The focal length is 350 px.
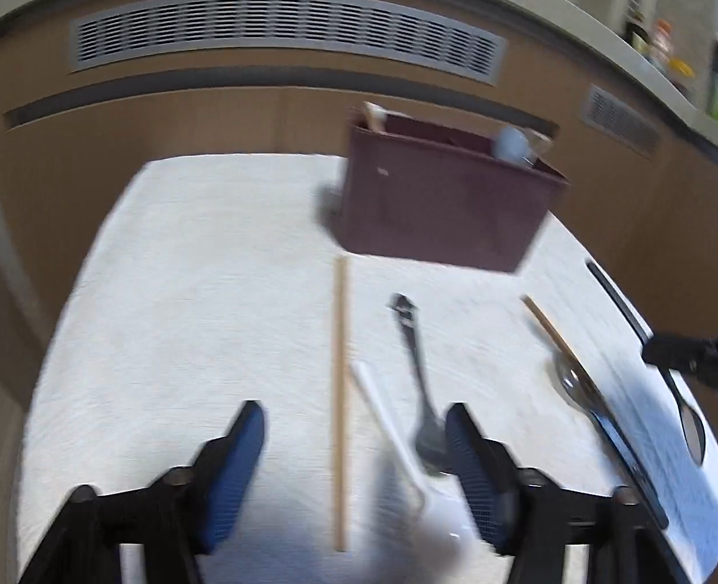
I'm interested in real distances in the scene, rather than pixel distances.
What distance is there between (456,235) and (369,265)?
3.03 inches

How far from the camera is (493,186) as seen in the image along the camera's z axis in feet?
0.818

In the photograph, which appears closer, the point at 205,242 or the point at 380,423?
the point at 380,423

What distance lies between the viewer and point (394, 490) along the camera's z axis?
151mm

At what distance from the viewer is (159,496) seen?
0.061 meters

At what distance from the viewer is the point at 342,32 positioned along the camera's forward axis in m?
0.348

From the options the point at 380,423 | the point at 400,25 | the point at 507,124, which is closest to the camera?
the point at 380,423

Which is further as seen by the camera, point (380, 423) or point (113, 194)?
point (113, 194)

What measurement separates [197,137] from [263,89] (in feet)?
0.351

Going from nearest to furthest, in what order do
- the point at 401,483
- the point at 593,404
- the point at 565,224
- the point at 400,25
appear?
1. the point at 401,483
2. the point at 593,404
3. the point at 400,25
4. the point at 565,224

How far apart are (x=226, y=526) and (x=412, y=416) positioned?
13.2 centimetres

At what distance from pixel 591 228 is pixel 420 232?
609 millimetres

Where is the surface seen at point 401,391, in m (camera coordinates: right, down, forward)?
(0.025, 0.057, 0.196)

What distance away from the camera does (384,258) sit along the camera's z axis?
11.40 inches

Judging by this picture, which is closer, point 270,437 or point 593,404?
point 270,437

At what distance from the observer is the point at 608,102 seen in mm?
449

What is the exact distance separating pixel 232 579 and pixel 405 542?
80 mm

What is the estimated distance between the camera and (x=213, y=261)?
0.251 metres

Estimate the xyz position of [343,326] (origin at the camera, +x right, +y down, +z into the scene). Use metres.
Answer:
(-0.010, 0.022, 0.226)

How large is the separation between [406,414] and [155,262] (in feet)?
0.694

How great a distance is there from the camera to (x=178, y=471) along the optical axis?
7.1 centimetres

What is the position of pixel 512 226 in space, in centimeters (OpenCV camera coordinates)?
(13.0, -5.7, 27.5)

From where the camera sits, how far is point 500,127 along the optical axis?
474 millimetres
